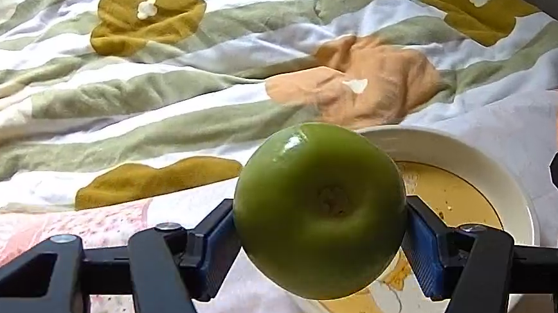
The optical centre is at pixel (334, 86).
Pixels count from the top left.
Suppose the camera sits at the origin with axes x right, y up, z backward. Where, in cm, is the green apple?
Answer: (0.0, -2.9, -11.8)
